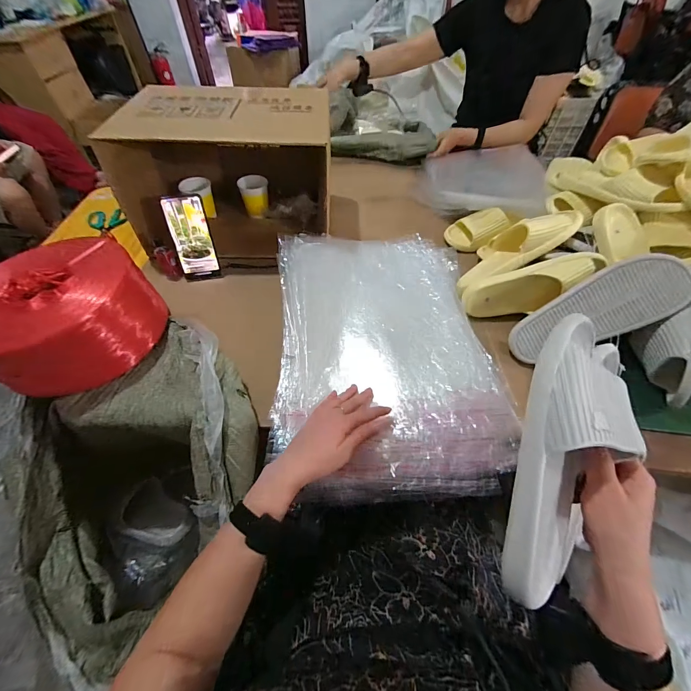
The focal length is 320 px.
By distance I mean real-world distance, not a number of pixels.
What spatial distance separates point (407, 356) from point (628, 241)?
0.488m

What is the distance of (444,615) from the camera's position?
0.384 meters

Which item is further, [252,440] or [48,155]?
[48,155]

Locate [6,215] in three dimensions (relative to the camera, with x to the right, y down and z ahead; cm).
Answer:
(-140.2, -53.8, 132.8)

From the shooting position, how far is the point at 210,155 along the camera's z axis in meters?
0.808

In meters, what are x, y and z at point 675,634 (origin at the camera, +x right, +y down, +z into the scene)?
(0.557, 0.489, 0.543)

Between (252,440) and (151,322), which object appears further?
(151,322)

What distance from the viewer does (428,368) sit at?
52.1 centimetres

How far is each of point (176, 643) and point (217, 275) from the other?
0.599m

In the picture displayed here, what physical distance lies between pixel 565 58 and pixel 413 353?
1.120 meters

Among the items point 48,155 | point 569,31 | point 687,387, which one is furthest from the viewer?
point 48,155

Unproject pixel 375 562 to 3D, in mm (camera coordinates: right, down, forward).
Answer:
(41, 303, 449)

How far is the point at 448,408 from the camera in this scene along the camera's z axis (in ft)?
1.566

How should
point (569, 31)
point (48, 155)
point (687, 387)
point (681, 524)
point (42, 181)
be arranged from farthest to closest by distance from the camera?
point (48, 155), point (42, 181), point (569, 31), point (681, 524), point (687, 387)

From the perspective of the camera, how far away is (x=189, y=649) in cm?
30.6

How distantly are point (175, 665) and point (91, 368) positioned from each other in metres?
0.441

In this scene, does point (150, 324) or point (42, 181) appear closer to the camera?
point (150, 324)

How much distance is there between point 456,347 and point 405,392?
127 mm

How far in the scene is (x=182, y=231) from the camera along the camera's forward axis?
0.632 metres

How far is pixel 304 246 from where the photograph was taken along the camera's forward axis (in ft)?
2.111

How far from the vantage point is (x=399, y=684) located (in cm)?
22.4

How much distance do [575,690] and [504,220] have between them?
2.464 ft

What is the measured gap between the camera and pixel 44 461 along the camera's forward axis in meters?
0.534
